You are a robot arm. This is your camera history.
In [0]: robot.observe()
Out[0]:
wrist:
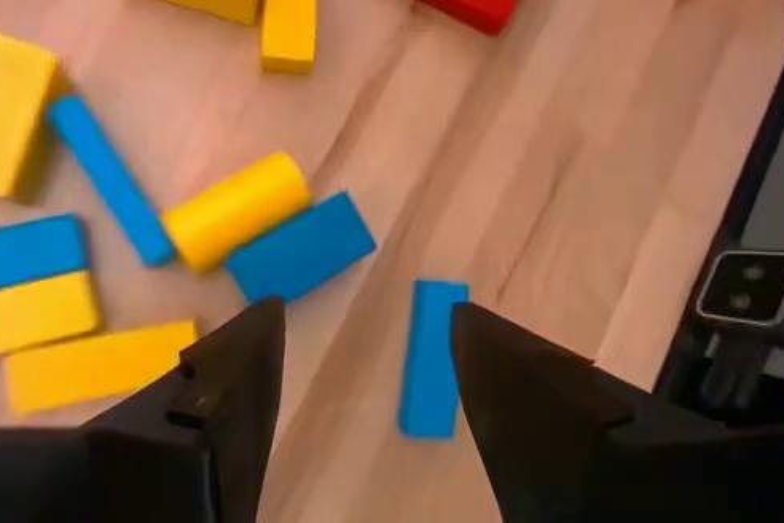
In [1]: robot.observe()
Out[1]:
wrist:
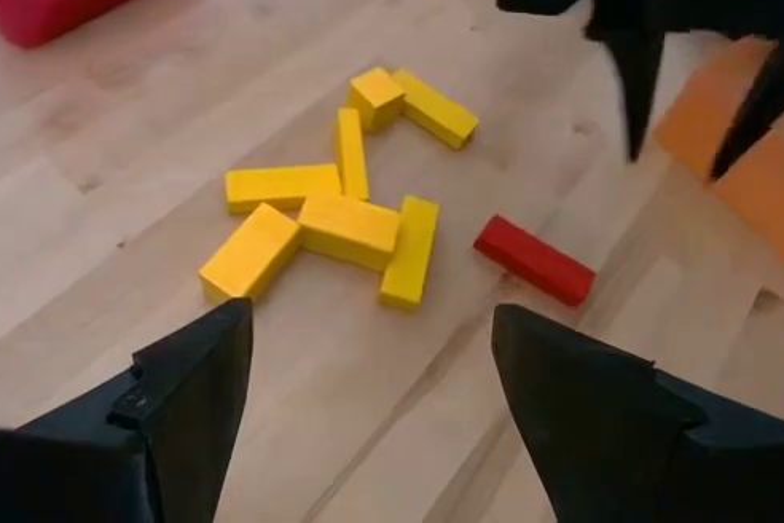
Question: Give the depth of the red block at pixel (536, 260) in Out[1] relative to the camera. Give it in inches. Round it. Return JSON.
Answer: {"result_in": 13}

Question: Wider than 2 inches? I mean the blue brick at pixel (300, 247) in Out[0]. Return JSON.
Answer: {"result": false}

